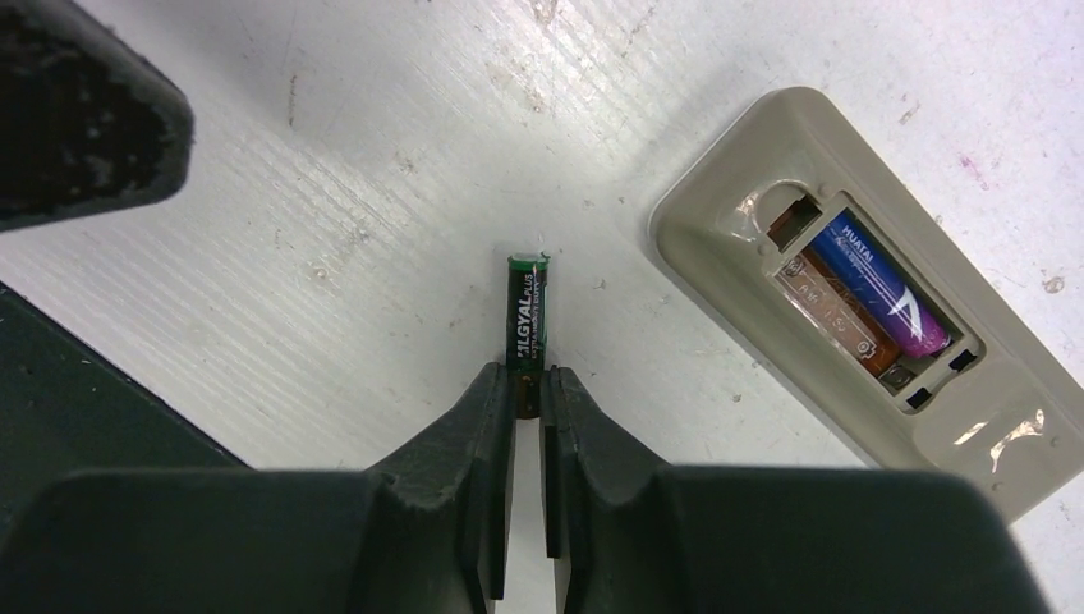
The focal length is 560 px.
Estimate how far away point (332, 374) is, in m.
0.150
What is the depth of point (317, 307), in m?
0.145
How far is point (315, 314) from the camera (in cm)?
14.5
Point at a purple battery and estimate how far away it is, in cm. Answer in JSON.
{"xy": [845, 248], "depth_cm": 12.2}
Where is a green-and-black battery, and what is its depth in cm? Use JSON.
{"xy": [528, 265], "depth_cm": 13.7}
